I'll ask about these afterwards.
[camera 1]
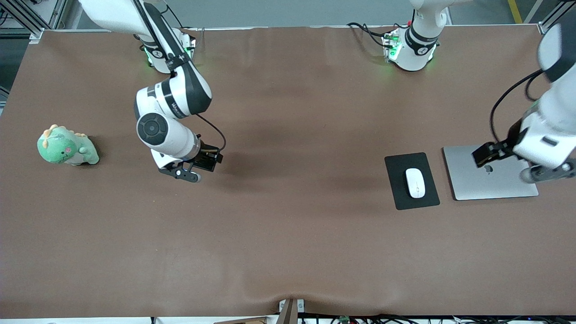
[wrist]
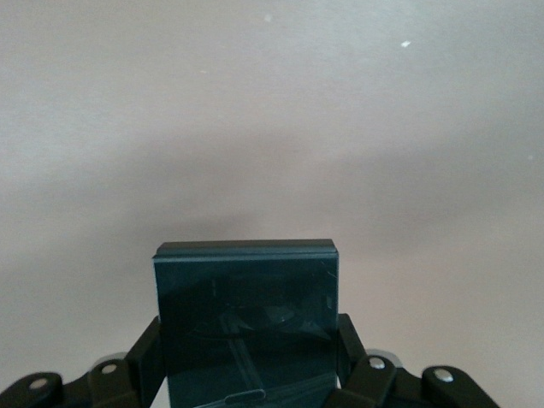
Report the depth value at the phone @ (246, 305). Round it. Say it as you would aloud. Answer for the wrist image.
Thirteen centimetres.

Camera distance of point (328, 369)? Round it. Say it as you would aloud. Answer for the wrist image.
Fourteen centimetres.

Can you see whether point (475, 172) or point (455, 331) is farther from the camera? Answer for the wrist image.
Point (455, 331).

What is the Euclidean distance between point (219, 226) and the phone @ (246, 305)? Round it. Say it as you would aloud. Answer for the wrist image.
Fifteen centimetres.

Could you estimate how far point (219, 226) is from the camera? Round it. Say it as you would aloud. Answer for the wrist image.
Twenty-seven centimetres.

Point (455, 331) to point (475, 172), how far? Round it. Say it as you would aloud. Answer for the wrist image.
Fifteen centimetres.

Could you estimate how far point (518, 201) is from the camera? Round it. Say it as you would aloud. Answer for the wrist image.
Twenty-seven centimetres.

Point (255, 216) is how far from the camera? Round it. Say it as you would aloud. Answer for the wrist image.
Twenty-seven centimetres.

